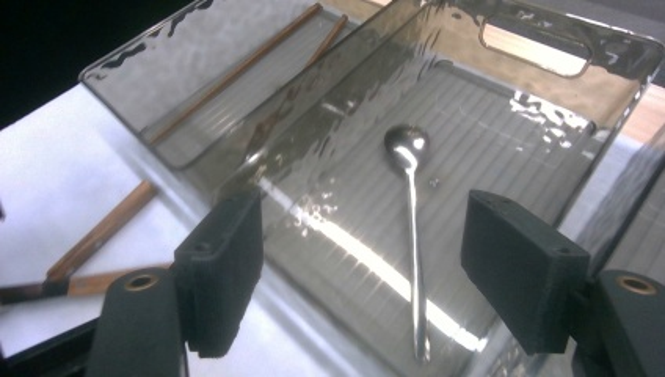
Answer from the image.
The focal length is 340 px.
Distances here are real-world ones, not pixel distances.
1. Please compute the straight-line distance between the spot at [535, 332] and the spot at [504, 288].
It comes to 0.5 in.
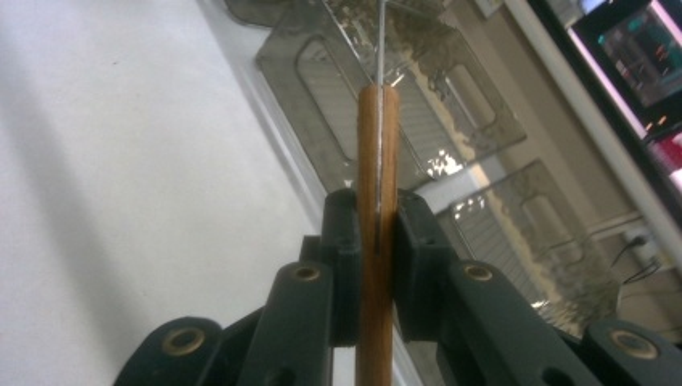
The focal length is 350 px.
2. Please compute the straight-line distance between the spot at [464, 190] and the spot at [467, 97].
It comes to 4.5 in.
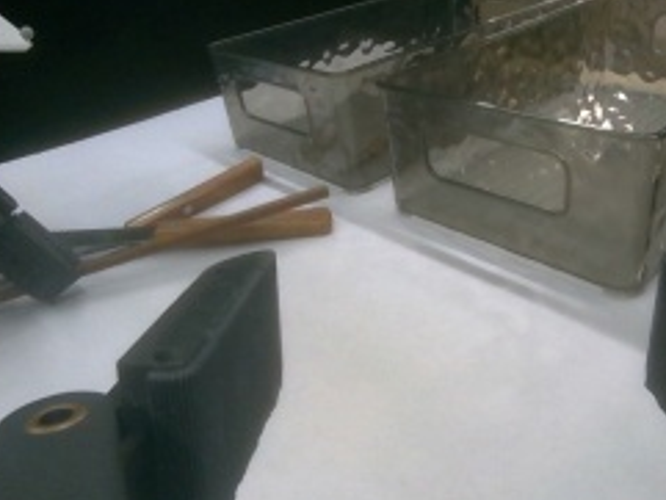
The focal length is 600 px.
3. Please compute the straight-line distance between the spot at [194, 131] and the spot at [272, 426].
It comes to 13.8 in.
